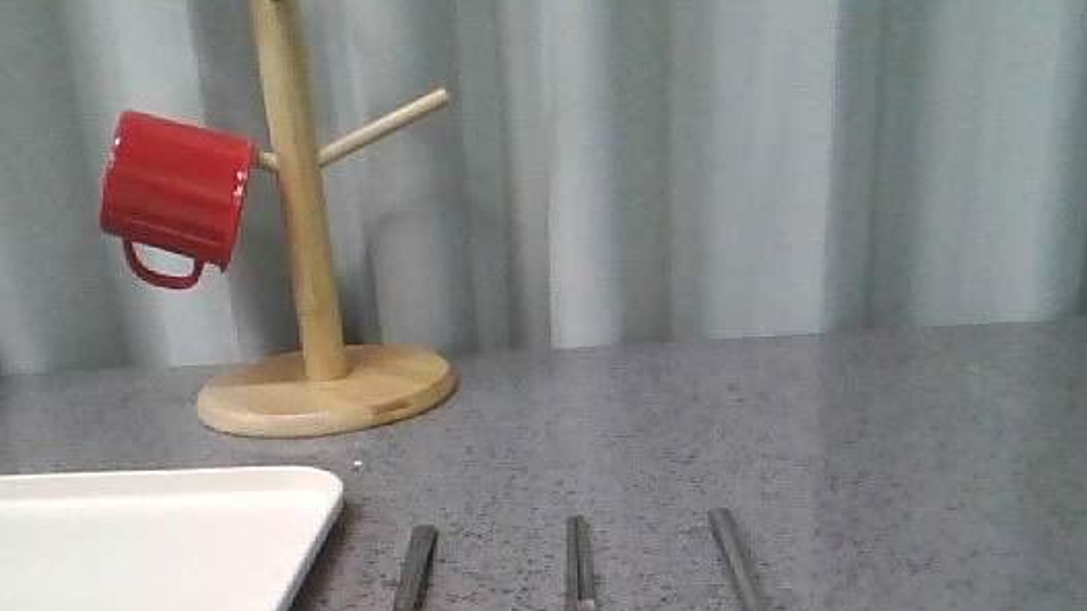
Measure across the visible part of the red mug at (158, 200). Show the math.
Real size ≈ 6.6 cm
Opposite edges: (104, 187), (238, 220)
Size in pixels = √((238 − 104)² + (220 − 187)²) = 138 px
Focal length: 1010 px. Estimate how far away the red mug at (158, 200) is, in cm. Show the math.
Distance from the camera = focal length × real size ÷ size in pixels = 1010 × 6.6 ÷ 138 = 48.3 cm
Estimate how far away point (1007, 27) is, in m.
0.590
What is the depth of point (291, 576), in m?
0.354
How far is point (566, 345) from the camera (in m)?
0.672
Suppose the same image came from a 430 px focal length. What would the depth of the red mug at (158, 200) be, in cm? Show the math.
Distance from the camera = focal length × real size ÷ size in pixels = 430 × 6.6 ÷ 138 = 20.6 cm
